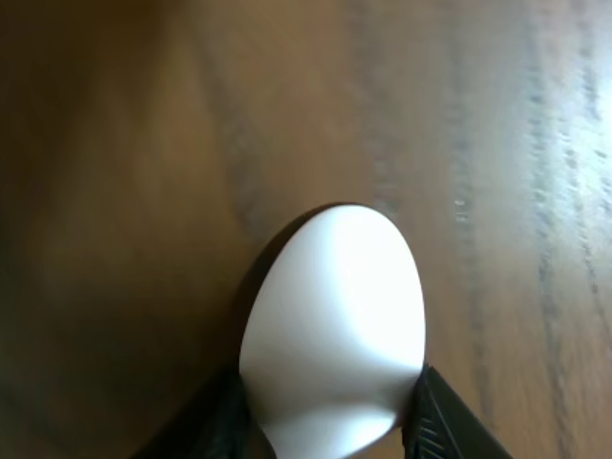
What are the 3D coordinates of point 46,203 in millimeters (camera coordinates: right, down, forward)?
(-47, -5, 88)

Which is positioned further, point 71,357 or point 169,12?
point 71,357

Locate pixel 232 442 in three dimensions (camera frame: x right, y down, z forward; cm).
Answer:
(-1.3, 3.8, 8.5)

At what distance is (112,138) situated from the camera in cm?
8.3

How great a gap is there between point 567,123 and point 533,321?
0.04m

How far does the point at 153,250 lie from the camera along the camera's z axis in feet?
0.29

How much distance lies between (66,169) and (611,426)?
0.12 meters

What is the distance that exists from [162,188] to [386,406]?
2.31 inches

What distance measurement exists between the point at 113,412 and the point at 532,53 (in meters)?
0.11

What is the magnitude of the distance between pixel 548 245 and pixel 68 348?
3.77 inches

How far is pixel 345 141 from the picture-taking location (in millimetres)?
82

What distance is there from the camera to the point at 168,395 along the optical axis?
10.0 centimetres

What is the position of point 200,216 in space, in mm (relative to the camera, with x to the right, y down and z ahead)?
(-19, -2, 87)

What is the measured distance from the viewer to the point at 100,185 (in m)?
0.09

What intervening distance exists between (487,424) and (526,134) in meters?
0.06

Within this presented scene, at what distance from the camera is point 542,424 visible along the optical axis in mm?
98

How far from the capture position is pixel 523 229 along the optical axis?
0.279 feet

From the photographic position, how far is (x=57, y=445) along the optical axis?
10.6 centimetres

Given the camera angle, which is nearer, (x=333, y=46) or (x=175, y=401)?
(x=333, y=46)

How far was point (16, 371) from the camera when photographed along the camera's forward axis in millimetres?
100
